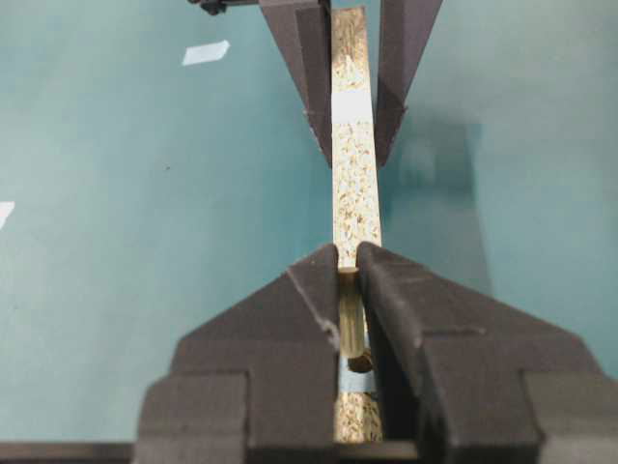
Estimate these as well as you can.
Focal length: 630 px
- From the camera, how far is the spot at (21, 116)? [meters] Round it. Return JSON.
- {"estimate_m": 0.39}
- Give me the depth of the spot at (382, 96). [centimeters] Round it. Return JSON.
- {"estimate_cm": 27}
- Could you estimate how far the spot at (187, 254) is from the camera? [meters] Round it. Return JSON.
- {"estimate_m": 0.28}
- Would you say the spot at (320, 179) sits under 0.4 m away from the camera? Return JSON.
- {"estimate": true}
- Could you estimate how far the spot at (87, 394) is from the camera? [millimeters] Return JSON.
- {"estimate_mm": 241}
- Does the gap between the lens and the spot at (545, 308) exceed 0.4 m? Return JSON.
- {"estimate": false}
